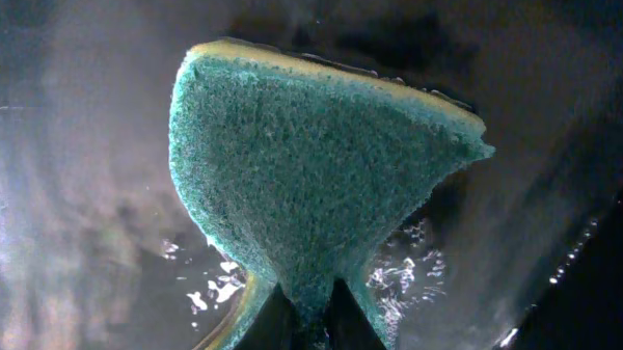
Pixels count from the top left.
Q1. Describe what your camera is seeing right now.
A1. Dark gripper tips at the bottom edge are pinching a green, fuzzy-textured pad with a yellowish edge over a dark, shiny surface with bright reflections.

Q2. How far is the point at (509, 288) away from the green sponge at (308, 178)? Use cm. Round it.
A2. 8 centimeters

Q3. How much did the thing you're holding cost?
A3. Can't tell from a photo.

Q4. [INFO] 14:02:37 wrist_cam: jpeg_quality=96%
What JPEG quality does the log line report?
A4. The log line reports a JPEG quality of 96%.

